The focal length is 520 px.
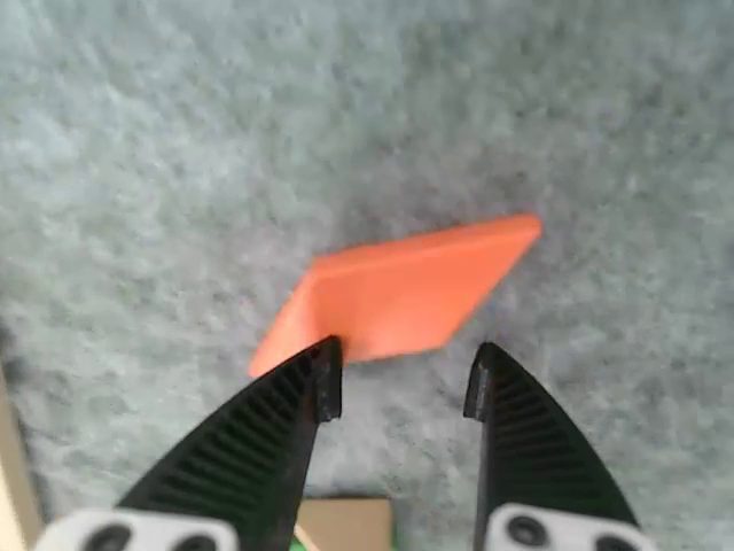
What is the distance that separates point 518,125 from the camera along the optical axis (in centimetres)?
9.5

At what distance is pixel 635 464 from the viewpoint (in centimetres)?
13.8

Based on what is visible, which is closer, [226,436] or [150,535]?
[150,535]

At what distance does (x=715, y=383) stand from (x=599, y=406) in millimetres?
26

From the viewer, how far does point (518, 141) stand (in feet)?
0.315

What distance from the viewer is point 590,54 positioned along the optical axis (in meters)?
0.088

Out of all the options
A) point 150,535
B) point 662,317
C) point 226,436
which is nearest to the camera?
point 150,535

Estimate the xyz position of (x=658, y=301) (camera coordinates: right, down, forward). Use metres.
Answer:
(0.063, 0.007, 0.112)

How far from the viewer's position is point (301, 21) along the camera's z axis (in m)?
0.088

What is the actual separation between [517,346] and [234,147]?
0.076 meters

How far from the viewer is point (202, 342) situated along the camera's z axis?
124 millimetres

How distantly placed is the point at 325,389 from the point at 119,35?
0.253 feet

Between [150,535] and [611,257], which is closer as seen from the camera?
[150,535]

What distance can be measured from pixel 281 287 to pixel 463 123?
0.170 feet

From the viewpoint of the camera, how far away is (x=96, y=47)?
0.299 ft

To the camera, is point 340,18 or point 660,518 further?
point 660,518

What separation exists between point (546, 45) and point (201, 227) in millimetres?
74

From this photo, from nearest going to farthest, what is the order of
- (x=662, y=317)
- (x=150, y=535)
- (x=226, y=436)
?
(x=150, y=535) < (x=226, y=436) < (x=662, y=317)

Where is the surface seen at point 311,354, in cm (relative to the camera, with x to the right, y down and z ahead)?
(-1.1, 1.9, 11.5)

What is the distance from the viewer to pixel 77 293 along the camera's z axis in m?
0.119

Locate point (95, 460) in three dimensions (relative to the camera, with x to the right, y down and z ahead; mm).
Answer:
(-75, 54, 148)

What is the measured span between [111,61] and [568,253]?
94 mm

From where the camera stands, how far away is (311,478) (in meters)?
0.147
